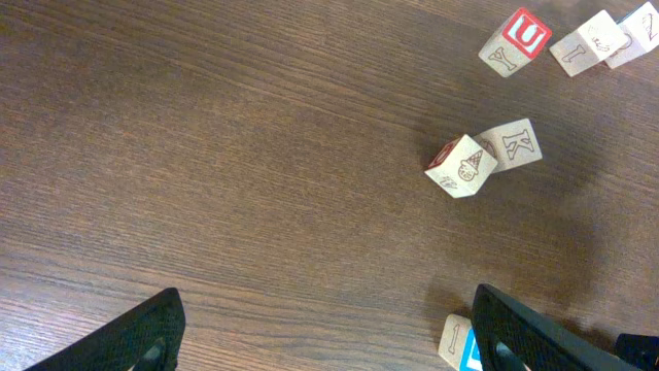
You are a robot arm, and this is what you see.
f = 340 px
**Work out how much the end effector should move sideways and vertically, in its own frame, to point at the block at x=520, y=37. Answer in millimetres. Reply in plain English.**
Aligning the claw with the block at x=520, y=37 in the gripper frame takes 138 millimetres to the right and 63 millimetres up.

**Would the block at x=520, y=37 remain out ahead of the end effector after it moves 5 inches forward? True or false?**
true

